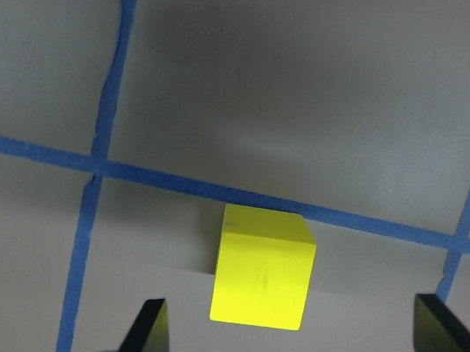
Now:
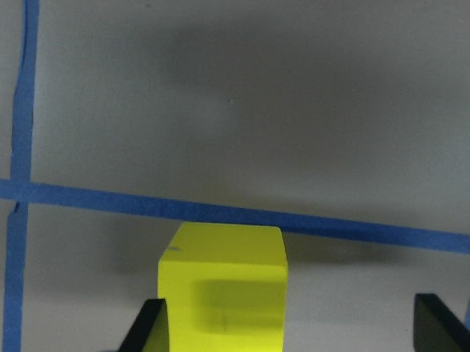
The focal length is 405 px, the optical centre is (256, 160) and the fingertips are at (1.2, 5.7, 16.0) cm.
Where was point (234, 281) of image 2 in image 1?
[276, 252]
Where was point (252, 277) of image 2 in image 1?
[290, 250]
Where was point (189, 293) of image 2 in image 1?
[242, 258]
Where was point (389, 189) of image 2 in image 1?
[388, 193]
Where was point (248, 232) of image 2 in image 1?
[279, 216]
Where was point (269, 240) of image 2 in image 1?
[297, 224]
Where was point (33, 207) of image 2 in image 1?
[106, 180]
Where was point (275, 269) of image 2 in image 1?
[307, 246]
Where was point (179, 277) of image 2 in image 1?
[236, 245]
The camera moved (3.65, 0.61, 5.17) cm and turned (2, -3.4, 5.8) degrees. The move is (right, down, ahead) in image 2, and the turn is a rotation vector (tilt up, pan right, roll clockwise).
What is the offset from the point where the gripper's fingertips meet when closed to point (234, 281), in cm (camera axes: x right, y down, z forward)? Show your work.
In image 1: (276, 252)
Lens distortion: small
Corrected for the turn = (276, 252) rotated by (-2, 3.4, -5.8) degrees = (310, 264)
Disparity in x = 310 - 234 = 76 px
Pixels from centre = 310 - 256 = 54 px
Depth = (focal length · move right - pixels from centre · move ahead) / disparity = (405 · 3.65 - 54 · 5.17) / 76 = (1478.25 - 279.18) / 76 = 1199.07 / 76 = 15.8 cm
Right of the camera = (x - centre x) · depth / focal length = (234 - 256) · 15.8 / 405 = -0.9 cm
Down from the camera = (y - centre y) · depth / focal length = (281 - 160) · 15.8 / 405 = 4.7 cm
Offset = (right, down, depth) - fingertips = (-0.9, 4.7, 15.8) - (1.2, 5.7, 16.0) = (-2.1, -1.0, -0.2) cm
Between the fingers? maybe
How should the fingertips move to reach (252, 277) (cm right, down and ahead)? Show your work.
In image 1: (290, 250)
Lens distortion: small
Corrected for the turn = (290, 250) rotated by (-2, 3.4, -5.8) degrees = (325, 260)
Disparity in x = 325 - 252 = 73 px
Pixels from centre = 325 - 256 = 69 px
Depth = (focal length · move right - pixels from centre · move ahead) / disparity = (405 · 3.65 - 69 · 5.17) / 73 = (1478.25 - 356.73) / 73 = 1121.52 / 73 = 15.4 cm
Right of the camera = (x - centre x) · depth / focal length = (252 - 256) · 15.4 / 405 = -0.2 cm
Down from the camera = (y - centre y) · depth / focal length = (277 - 160) · 15.4 / 405 = 4.4 cm
Offset = (right, down, depth) - fingertips = (-0.2, 4.4, 15.4) - (1.2, 5.7, 16.0) = (-1.4, -1.3, -0.6) cm
Between the fingers? maybe
